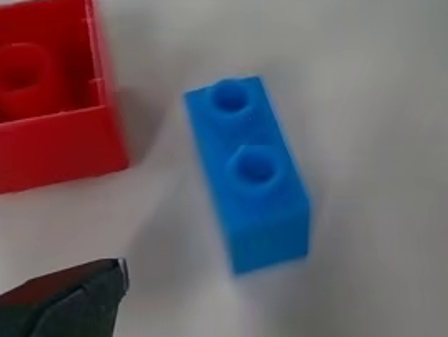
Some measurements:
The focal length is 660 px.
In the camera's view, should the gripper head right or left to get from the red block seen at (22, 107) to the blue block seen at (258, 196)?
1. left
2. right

2

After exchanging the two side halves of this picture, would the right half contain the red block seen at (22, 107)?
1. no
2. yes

2

